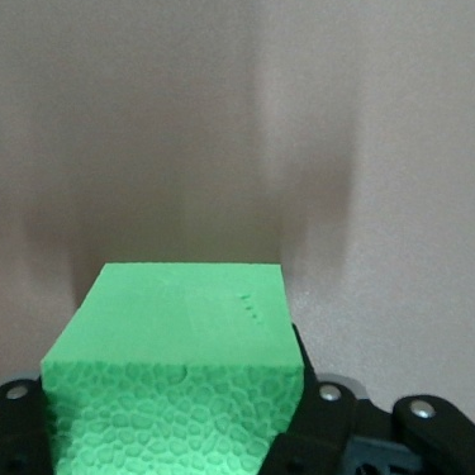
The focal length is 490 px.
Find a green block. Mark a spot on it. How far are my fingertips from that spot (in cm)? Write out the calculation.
Where the fingertips would meet: at (187, 364), depth ≈ 16.4 cm
Green block: at (172, 376), depth ≈ 10.4 cm
Ahead = object depth - fingertip depth = 10.4 - 16.4 = -6.0 cm
Right of the fingertips ≈ 0.1 cm
Down from the fingertips ≈ -2.0 cm
Distance = sqrt(ahead^2 + right^2 + down^2) = sqrt((-6.0)^2 + 0.1^2 + (-2.0)^2) = 6.3 cm
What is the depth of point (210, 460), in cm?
10.6
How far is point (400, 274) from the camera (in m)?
0.165
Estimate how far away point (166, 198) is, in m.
0.161
